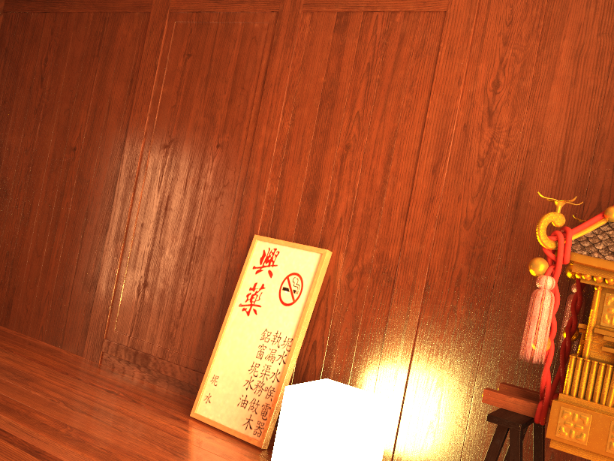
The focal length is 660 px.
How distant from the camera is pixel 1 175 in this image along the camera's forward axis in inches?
156

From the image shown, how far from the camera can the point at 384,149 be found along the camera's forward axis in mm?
2648

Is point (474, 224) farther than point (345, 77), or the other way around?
point (345, 77)

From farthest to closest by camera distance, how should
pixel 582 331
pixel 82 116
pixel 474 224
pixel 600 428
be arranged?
pixel 82 116, pixel 474 224, pixel 582 331, pixel 600 428

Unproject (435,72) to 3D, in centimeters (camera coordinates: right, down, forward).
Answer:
(50, -61, 255)

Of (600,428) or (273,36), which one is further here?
(273,36)

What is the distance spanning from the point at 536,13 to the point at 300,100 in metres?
1.03

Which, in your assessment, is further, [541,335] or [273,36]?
[273,36]

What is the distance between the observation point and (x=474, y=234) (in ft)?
7.93

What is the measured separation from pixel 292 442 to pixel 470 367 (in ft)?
2.26

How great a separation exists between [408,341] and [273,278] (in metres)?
0.63

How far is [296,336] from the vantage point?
8.55 ft

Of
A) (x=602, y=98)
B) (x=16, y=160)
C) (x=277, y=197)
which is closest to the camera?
(x=602, y=98)

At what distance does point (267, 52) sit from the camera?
3011mm

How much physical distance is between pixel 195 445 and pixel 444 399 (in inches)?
36.5

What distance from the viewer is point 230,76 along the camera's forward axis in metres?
3.12

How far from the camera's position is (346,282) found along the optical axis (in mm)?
2680

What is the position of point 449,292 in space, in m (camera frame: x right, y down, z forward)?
(0.53, 0.23, 2.44)

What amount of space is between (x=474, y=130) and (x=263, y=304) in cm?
110

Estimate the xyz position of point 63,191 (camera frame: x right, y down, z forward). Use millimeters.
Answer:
(-1309, -208, 3648)

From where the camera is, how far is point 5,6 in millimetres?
4086

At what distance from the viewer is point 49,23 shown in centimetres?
386

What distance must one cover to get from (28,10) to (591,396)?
3692 millimetres
